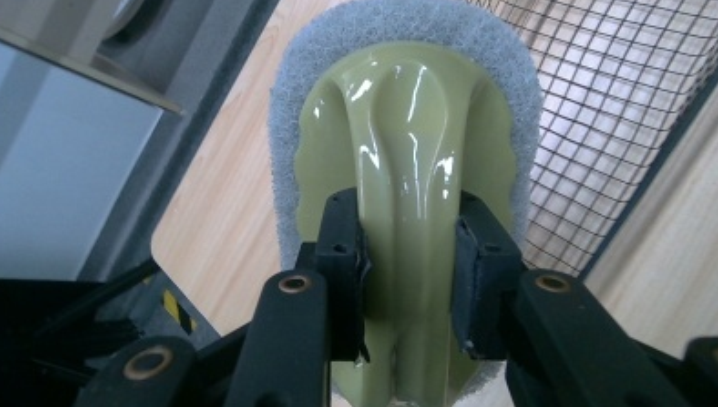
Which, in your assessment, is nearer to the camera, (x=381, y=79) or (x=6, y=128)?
(x=381, y=79)

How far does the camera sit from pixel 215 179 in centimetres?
43.0

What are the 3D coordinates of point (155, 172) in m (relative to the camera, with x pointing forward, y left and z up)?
(1.385, 0.713, 0.109)

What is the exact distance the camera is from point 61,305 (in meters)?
1.170

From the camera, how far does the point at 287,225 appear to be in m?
0.130

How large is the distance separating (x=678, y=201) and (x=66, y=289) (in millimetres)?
1449

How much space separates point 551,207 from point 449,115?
0.229 metres

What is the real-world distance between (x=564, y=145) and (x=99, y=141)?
1336 millimetres

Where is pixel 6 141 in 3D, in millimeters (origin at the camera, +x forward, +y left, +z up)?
(1037, 928, 163)

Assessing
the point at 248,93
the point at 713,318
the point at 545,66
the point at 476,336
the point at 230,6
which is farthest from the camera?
the point at 230,6

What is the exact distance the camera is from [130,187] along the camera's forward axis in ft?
4.432

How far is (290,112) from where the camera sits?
0.358 feet

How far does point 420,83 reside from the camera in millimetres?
84

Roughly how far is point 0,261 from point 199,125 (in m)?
0.699

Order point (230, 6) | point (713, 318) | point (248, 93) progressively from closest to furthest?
point (713, 318)
point (248, 93)
point (230, 6)

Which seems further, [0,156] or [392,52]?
[0,156]

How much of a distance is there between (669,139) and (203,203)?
407mm

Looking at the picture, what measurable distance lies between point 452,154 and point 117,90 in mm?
1376

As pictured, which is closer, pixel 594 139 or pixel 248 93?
pixel 594 139

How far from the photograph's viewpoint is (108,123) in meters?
1.210

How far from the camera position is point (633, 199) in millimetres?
247

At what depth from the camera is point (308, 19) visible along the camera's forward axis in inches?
16.13

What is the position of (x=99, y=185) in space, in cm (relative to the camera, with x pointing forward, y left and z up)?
(127.5, 84.0, 5.9)
